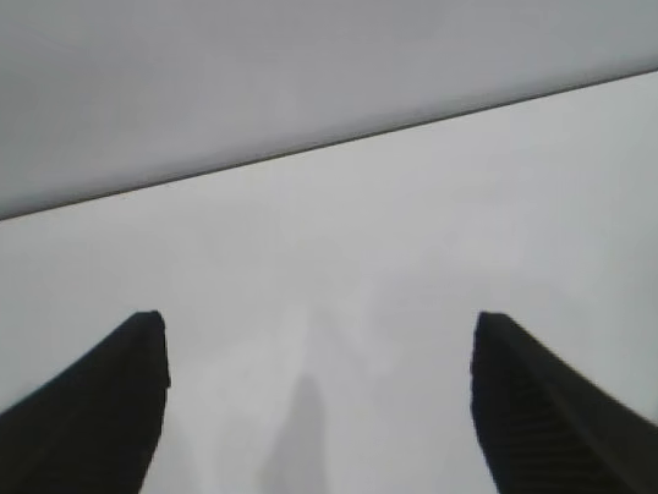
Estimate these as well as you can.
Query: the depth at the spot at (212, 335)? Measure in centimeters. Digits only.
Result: 26.5
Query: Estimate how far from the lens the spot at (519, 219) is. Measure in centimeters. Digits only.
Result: 30.8
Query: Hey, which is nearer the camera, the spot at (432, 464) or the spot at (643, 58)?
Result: spot at (432, 464)
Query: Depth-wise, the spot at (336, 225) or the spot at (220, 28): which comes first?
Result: spot at (220, 28)
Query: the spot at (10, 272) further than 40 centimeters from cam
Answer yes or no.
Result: no
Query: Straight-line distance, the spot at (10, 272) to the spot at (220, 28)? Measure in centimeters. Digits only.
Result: 13.3
